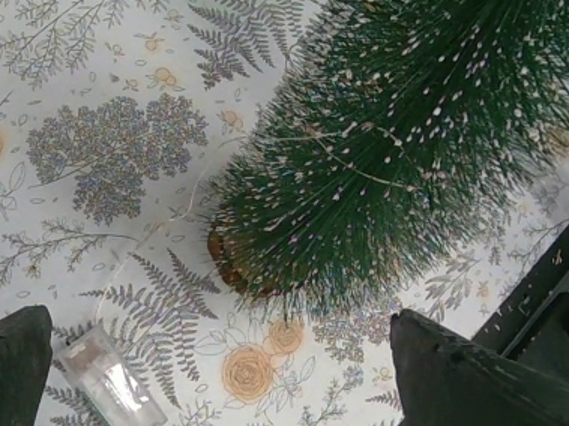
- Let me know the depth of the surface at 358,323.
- Approx. 0.463 metres.
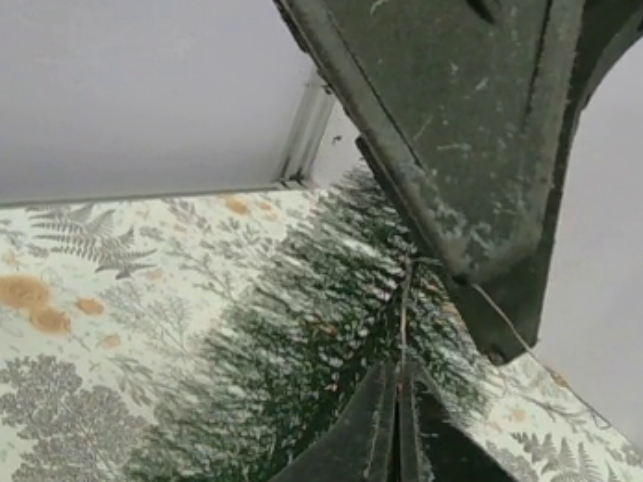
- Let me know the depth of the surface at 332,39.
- Approx. 0.101 metres.
